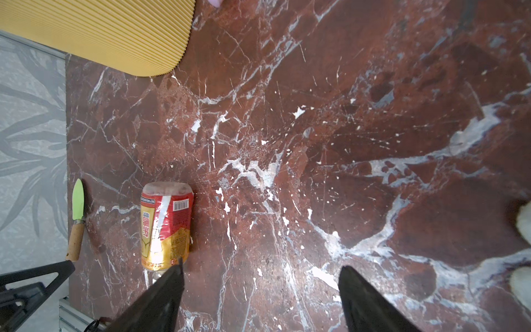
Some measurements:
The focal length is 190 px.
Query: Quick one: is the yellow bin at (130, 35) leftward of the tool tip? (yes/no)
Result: yes
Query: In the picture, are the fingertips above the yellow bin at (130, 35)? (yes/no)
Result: no
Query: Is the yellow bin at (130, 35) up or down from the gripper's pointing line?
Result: up
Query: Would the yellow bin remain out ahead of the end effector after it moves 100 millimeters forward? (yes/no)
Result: yes
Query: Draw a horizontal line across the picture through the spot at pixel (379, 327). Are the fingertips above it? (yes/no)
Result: yes
